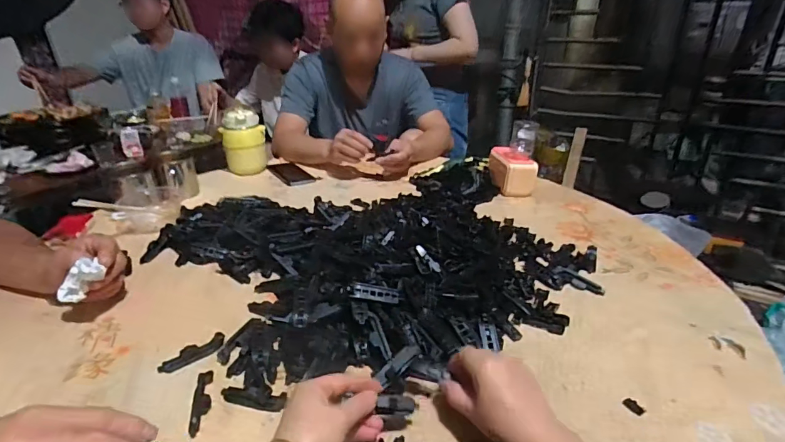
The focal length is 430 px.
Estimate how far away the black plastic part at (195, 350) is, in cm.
51.1
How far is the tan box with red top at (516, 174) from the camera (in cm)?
97.7
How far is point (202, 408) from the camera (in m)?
0.441
